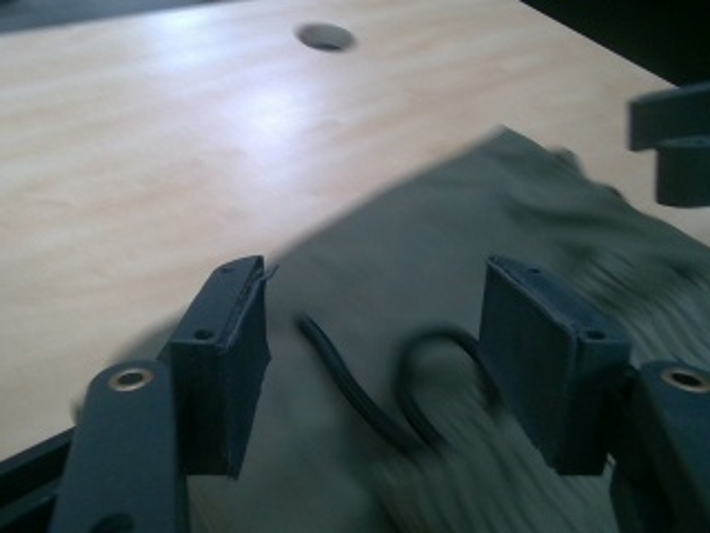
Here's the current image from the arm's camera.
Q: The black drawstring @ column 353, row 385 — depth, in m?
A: 0.197
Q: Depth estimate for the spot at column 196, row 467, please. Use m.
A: 0.074
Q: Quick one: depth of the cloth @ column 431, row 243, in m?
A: 0.260
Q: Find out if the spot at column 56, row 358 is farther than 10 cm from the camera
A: yes
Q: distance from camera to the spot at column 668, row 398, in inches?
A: 2.5
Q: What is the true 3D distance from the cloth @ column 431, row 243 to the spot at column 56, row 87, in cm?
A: 25.5
